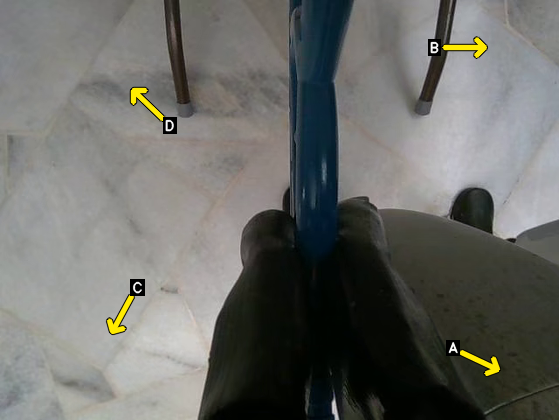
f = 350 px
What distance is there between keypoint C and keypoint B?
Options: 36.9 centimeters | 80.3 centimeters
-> 80.3 centimeters
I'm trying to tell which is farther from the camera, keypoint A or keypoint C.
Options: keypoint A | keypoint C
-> keypoint C
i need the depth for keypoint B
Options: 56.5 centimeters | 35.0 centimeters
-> 56.5 centimeters
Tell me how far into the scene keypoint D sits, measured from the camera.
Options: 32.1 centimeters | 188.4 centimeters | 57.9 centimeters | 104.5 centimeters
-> 57.9 centimeters
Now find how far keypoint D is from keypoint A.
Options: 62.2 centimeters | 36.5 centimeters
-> 62.2 centimeters
